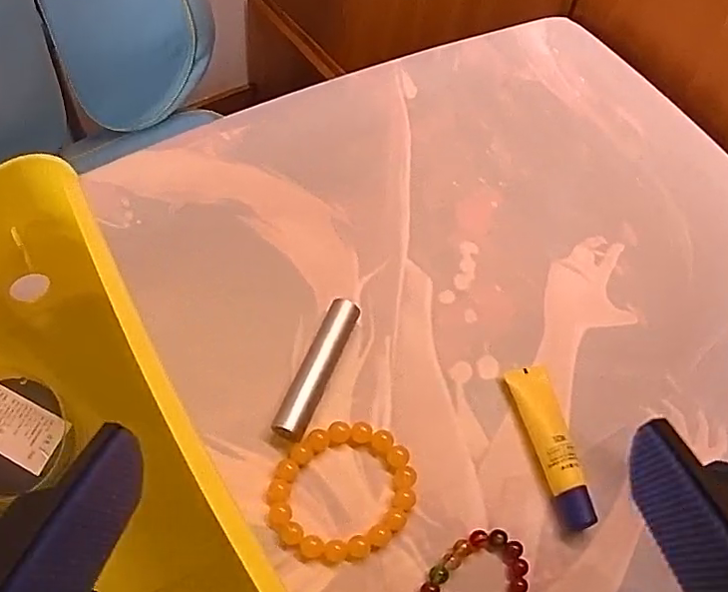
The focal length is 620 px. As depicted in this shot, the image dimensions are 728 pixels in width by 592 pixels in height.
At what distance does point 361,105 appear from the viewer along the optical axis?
451 millimetres

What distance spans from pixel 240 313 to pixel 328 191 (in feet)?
0.353

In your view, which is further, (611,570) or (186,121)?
(186,121)

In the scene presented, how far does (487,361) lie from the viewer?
0.348 metres

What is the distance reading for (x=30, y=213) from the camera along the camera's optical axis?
0.268 metres

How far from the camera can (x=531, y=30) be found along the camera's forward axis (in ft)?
1.745

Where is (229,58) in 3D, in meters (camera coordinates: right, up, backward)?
(-0.308, 0.534, -1.295)

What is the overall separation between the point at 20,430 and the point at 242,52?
120.2cm

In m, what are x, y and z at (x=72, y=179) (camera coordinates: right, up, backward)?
(-0.126, 0.049, -0.239)

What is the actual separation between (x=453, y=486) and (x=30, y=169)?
260 millimetres

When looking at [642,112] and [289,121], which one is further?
[642,112]

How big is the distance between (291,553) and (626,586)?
0.178 m

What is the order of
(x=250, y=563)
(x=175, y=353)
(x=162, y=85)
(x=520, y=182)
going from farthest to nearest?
(x=162, y=85), (x=520, y=182), (x=175, y=353), (x=250, y=563)

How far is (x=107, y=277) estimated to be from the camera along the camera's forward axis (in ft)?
0.705

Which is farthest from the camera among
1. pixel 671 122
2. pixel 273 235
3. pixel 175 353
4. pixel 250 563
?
pixel 671 122

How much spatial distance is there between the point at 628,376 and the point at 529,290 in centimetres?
8.4

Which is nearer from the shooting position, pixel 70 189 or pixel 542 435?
pixel 70 189

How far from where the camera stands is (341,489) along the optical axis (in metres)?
0.302

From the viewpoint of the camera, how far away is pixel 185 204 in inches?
15.28

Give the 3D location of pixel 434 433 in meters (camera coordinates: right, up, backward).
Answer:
(0.037, -0.074, -0.323)

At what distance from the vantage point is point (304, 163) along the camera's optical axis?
41.5 cm

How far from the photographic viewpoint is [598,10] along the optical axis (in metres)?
0.557

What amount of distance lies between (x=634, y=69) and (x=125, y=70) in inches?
24.45
